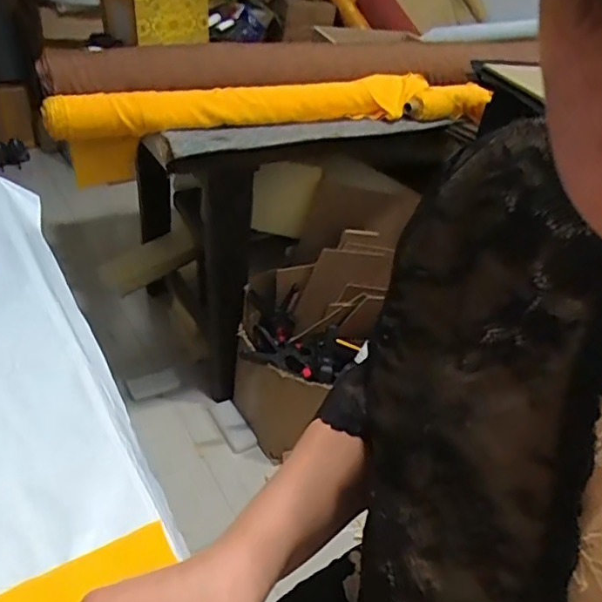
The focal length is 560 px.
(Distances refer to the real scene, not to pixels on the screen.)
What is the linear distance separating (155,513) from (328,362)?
84.9 cm

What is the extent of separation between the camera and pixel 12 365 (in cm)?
51.9

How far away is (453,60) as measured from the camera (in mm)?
1314

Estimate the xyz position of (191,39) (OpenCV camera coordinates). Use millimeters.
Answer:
(-234, -558, 1199)

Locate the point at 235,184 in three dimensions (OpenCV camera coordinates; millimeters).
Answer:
(-129, -232, 1114)

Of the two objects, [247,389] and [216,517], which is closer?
[216,517]

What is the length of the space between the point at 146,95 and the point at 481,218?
82.7 cm

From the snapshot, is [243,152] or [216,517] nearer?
[243,152]

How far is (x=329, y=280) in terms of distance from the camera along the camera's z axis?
4.339ft

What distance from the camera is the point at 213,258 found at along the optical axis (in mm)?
1356

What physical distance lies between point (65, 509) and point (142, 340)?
1.330m

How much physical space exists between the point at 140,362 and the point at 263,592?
59.15 inches

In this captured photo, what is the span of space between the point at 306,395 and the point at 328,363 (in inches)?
4.89

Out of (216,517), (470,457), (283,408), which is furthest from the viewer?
(283,408)

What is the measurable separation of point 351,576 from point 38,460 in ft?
0.952

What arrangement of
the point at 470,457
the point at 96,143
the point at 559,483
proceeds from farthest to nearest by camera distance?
the point at 96,143 → the point at 470,457 → the point at 559,483

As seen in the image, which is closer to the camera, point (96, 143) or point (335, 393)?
point (335, 393)

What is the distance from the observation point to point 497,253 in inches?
10.33

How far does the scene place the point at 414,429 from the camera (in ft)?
0.932

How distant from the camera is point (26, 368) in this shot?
51.6 centimetres

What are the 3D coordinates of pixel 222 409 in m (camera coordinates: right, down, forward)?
(-0.198, 0.275, 1.419)

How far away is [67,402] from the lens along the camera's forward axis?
0.490 m

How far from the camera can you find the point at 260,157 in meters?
1.047
